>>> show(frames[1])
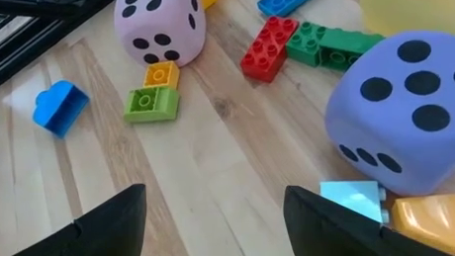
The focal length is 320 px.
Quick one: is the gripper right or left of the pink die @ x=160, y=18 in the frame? right
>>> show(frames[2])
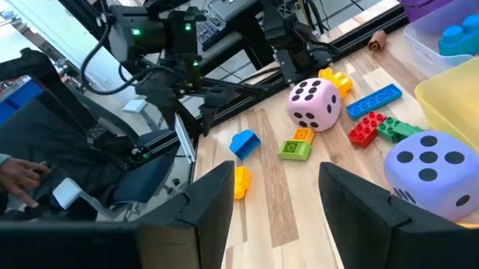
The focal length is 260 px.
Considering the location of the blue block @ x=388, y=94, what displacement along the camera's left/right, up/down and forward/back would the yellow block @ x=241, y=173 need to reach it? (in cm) right by 26.8 / up by 14.9 / back by 3.3
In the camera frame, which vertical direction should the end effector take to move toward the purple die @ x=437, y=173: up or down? down
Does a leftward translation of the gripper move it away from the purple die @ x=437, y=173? yes
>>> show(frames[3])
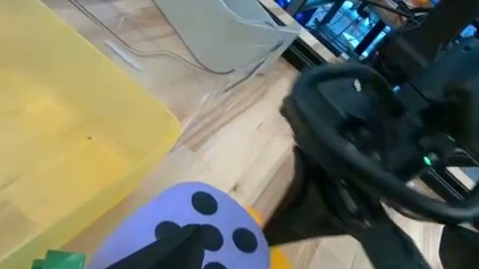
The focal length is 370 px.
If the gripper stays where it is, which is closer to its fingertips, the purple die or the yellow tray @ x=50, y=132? purple die
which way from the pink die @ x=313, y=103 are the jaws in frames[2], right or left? left
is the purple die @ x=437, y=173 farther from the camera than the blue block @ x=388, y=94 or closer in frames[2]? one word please closer
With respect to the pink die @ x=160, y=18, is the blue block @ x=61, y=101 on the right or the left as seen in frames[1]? left
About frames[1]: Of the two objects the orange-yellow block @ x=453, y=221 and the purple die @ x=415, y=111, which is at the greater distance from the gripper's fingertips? orange-yellow block
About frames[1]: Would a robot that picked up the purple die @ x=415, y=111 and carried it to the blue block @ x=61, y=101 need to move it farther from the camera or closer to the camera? farther
